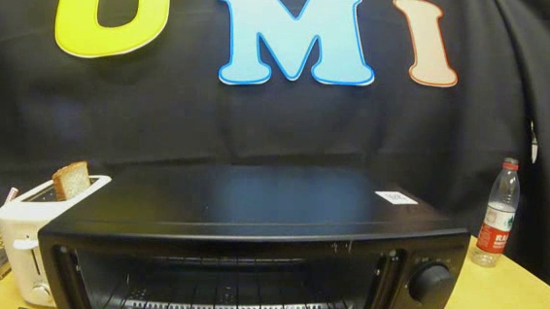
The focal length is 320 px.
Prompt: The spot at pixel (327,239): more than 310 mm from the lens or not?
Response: No

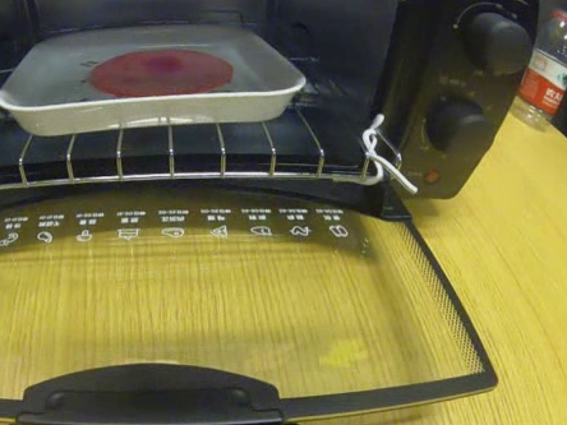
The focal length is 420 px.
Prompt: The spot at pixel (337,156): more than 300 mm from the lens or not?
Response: No

